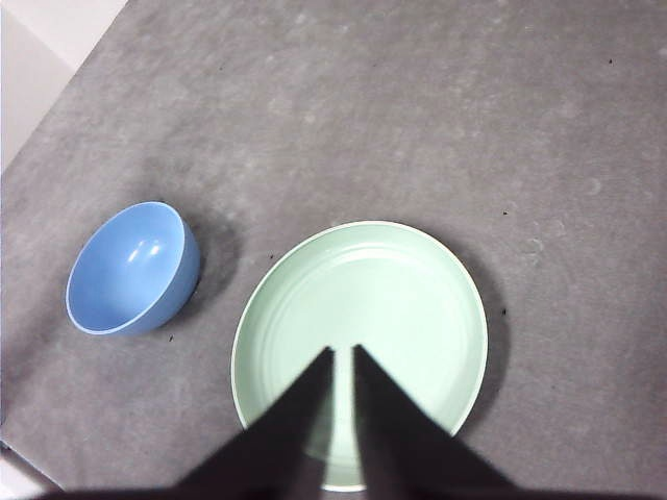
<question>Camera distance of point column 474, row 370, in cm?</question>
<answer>Approx. 30.8 centimetres</answer>
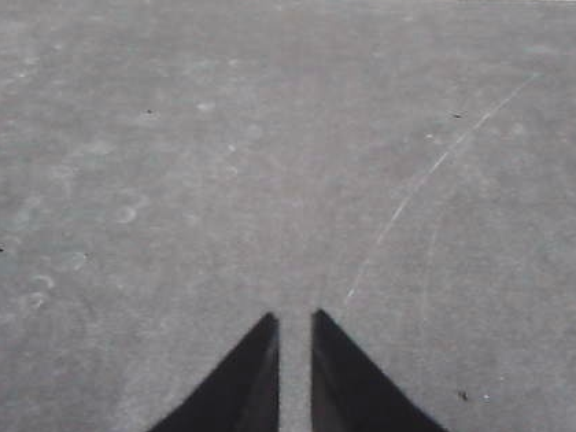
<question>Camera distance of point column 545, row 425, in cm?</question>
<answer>Approx. 24.4 centimetres</answer>
